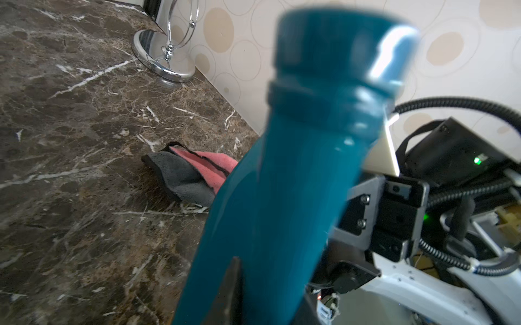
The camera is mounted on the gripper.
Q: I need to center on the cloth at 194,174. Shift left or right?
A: left
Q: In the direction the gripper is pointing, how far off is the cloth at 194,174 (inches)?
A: around 8.3 inches
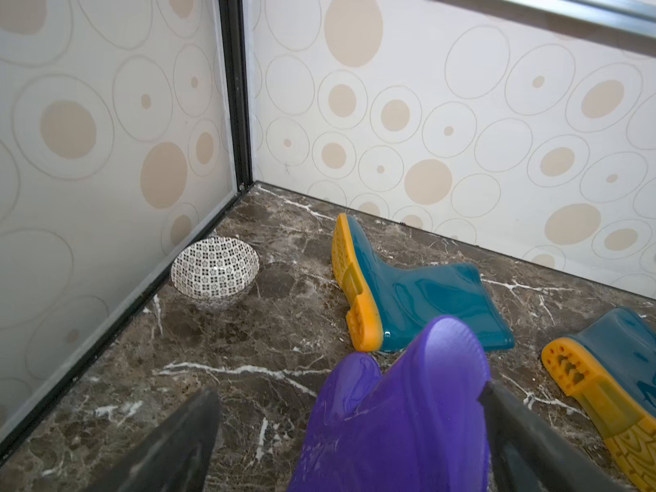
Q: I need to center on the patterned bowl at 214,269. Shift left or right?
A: left
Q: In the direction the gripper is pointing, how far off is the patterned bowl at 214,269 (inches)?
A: around 11.4 inches
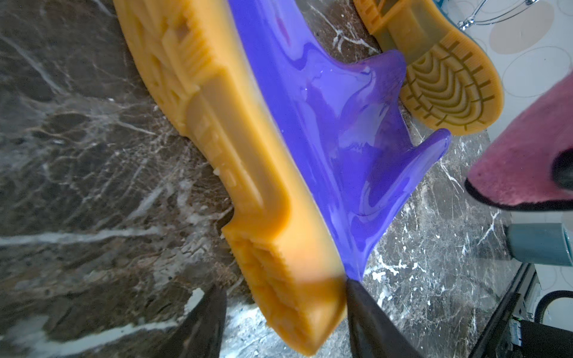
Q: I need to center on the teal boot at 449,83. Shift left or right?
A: right
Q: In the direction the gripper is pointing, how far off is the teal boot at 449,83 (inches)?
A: around 7.9 inches
